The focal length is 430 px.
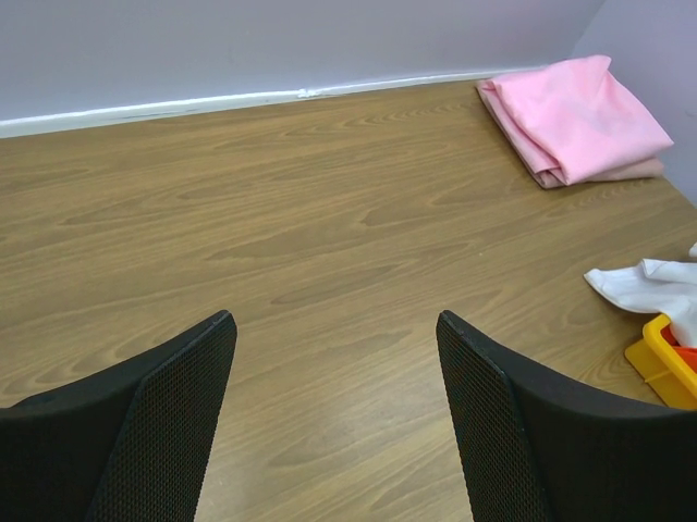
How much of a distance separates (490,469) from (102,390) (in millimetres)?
81

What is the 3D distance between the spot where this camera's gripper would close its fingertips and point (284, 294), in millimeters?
315

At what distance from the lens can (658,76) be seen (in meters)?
0.720

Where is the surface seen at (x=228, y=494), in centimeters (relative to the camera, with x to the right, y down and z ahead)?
(-10.2, 18.9, 35.0)

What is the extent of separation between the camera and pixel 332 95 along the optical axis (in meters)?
0.657

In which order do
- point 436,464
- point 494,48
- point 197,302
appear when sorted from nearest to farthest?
1. point 436,464
2. point 197,302
3. point 494,48

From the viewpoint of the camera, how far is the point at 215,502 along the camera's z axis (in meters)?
0.345

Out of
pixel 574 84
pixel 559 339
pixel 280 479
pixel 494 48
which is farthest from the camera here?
pixel 494 48

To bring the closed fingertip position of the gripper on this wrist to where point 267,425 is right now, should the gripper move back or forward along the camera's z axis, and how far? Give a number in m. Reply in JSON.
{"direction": "forward", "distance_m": 0.235}

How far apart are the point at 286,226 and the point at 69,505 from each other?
0.449 m

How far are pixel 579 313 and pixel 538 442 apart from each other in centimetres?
51.7

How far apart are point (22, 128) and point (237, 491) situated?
0.493 meters

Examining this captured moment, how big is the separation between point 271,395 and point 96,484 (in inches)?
13.43

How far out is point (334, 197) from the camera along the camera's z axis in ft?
1.787

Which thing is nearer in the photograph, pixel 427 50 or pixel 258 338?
pixel 258 338

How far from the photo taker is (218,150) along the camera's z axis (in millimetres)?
549

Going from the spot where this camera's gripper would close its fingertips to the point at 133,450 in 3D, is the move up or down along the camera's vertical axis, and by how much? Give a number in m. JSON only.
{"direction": "down", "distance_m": 0.017}

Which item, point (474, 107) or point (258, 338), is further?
point (474, 107)

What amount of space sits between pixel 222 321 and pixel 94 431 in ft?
0.221

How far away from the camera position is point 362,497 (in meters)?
0.368

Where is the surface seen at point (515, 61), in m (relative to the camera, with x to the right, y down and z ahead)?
(0.312, -0.389, 0.802)

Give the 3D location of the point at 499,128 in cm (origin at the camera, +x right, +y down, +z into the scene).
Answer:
(24.2, -22.5, 69.3)

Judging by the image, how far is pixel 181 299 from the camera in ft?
1.417

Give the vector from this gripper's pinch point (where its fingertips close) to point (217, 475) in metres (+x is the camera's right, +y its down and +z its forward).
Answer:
(-0.106, 0.157, 0.206)

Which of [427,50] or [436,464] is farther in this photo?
[427,50]

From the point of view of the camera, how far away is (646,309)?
482 millimetres

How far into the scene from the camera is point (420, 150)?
625 millimetres
